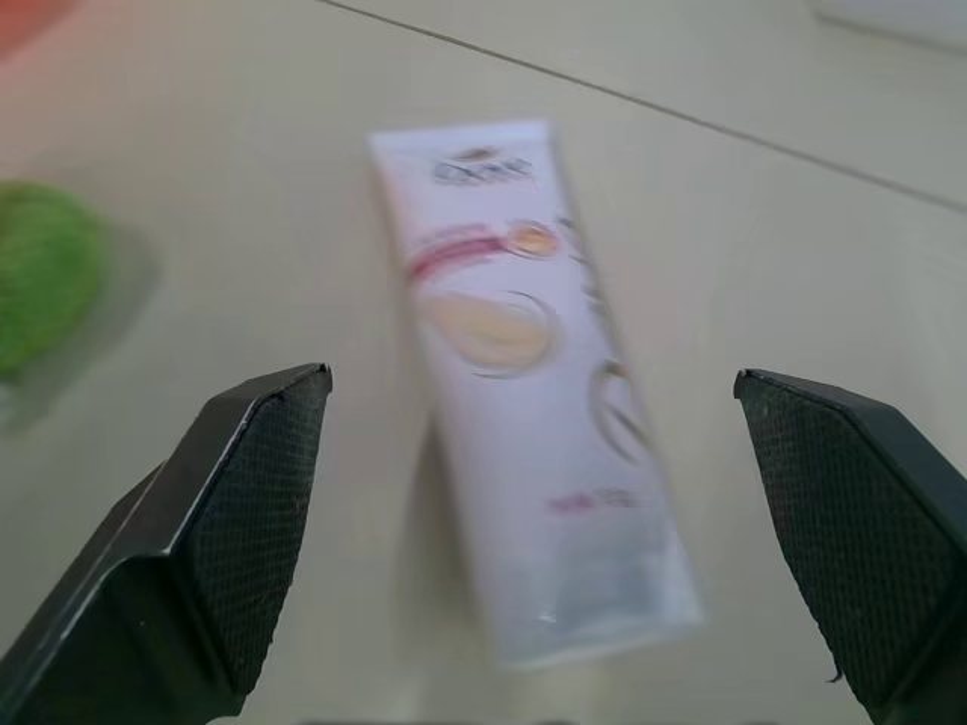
gripper opening for the white tube at (579, 565) = 45mm
the green ball at (52, 249) range from camera = 142mm
